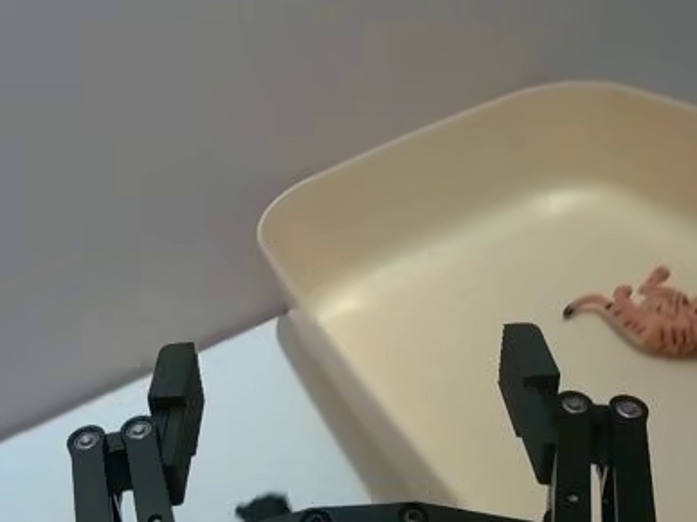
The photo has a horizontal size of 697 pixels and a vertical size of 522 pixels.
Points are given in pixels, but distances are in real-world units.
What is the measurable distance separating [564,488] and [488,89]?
1.118ft

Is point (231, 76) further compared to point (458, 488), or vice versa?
point (231, 76)

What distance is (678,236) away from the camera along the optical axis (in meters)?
0.42

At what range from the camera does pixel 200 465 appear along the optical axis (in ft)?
1.19

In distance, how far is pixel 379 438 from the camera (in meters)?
0.33

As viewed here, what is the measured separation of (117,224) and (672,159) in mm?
315

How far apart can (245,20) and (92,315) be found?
0.598 feet

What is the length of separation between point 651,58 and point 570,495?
432 mm

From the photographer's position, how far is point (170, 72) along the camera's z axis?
35.3 centimetres

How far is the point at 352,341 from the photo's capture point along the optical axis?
1.311ft

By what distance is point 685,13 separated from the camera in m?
0.49

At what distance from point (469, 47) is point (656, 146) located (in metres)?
0.12

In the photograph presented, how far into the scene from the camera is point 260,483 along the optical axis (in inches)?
13.72

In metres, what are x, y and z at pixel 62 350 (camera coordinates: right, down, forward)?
(-0.160, 0.050, 0.393)

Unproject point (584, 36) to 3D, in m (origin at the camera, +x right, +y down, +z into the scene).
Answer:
(0.154, -0.147, 0.462)

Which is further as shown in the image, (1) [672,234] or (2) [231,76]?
(1) [672,234]

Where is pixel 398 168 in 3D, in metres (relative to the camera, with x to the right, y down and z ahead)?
(0.030, -0.057, 0.433)

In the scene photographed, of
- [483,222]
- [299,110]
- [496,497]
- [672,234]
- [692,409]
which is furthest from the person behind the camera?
[483,222]

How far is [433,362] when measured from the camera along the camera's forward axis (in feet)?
1.24

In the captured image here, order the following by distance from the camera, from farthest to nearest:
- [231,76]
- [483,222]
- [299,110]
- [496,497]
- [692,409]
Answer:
[483,222] → [299,110] → [231,76] → [692,409] → [496,497]

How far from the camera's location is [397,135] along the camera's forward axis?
43.2 centimetres

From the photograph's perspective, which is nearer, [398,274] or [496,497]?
[496,497]

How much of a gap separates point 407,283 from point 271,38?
0.548ft
